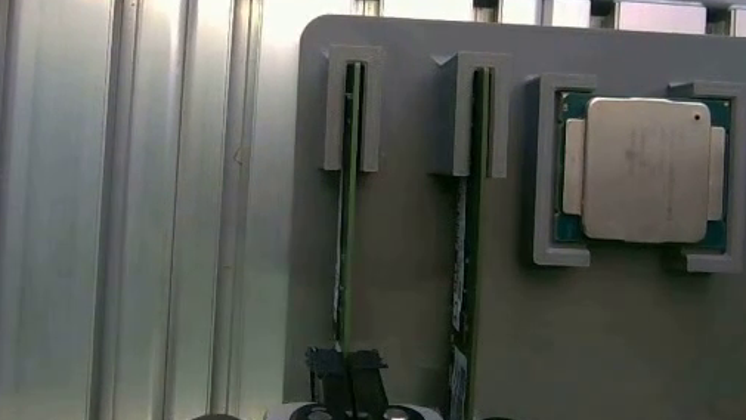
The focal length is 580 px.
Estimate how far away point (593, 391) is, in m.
0.183
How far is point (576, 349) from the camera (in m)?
0.183
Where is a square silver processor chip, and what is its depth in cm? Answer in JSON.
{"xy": [647, 156], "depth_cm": 17.2}
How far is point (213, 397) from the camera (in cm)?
19.1
